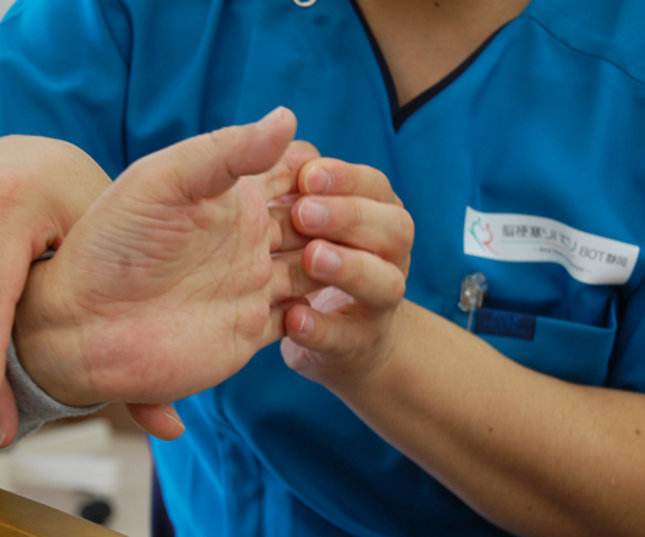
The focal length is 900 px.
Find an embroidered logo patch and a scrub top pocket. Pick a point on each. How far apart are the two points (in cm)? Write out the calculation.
Embroidered logo patch: pixel (548, 247), depth ≈ 54.5 cm
Scrub top pocket: pixel (558, 345), depth ≈ 54.3 cm
Difference in the image plane ≈ 6.0 cm
Depth difference = 54.5 − 54.3 = 0.2 cm
Total distance = √(difference in the image plane² + depth difference²) = √(6.0² + 0.2²) = 6.0 cm
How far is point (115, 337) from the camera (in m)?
0.40
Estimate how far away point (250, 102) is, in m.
0.56
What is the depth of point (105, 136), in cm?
57.1
